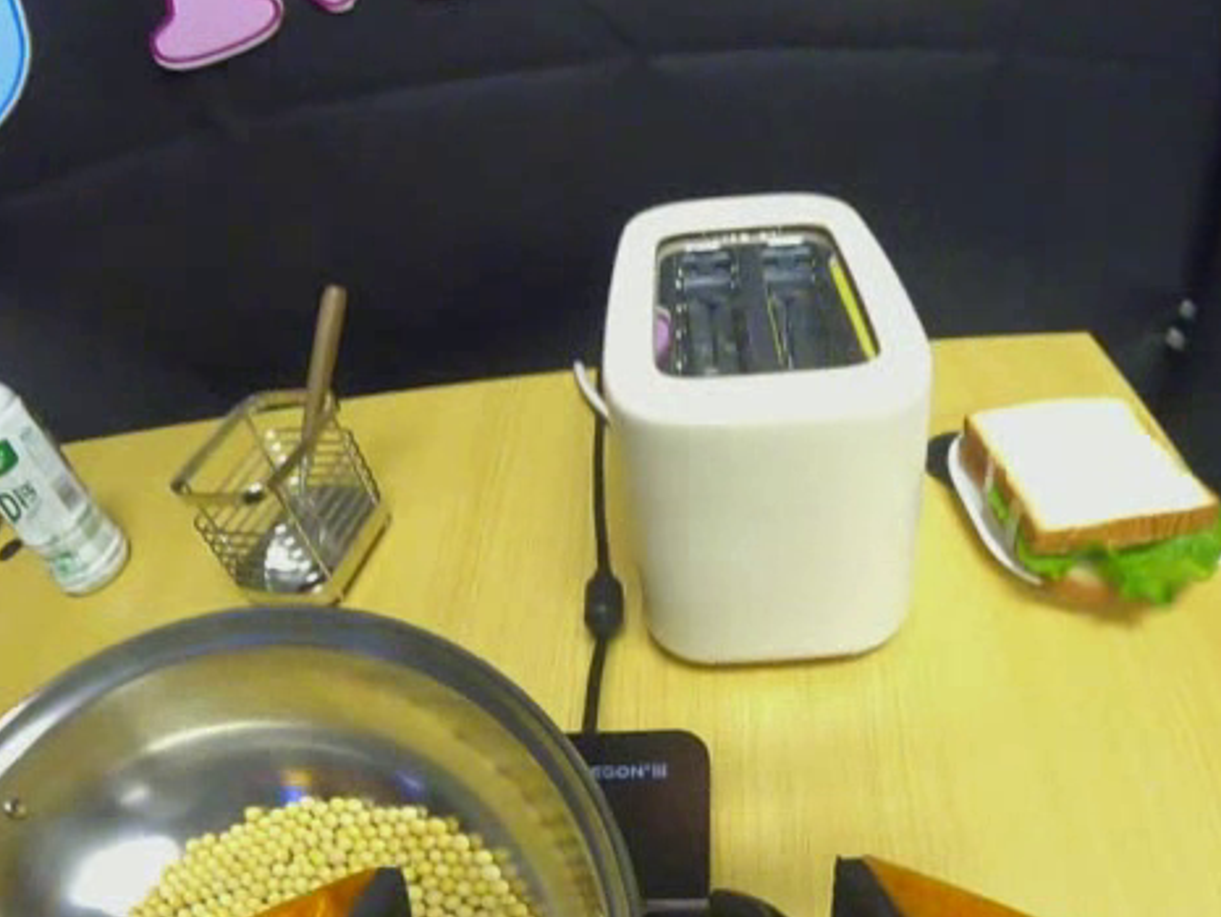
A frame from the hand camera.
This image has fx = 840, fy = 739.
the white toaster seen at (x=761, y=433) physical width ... 11 centimeters
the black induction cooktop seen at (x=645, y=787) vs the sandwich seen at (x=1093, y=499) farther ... the sandwich
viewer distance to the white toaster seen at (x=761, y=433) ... 27 centimeters
